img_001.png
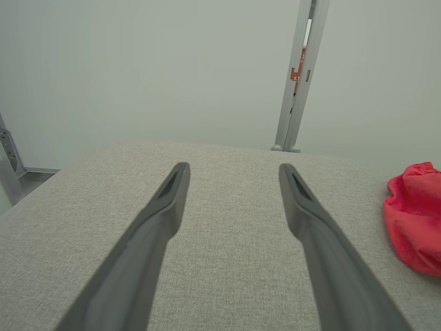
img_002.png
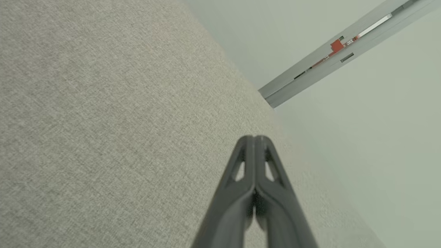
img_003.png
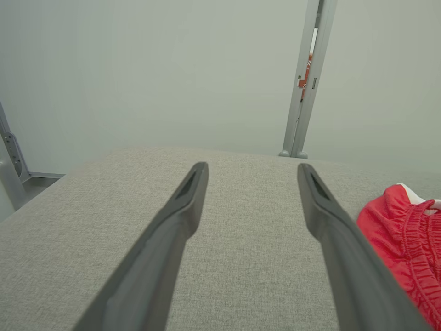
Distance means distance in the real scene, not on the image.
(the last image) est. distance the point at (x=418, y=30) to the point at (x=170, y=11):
0.718 m.
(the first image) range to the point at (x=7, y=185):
0.647 m.
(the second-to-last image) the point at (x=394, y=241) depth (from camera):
0.974 m.
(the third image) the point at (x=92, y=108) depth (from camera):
0.780 m.
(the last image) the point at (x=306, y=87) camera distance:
0.682 m.
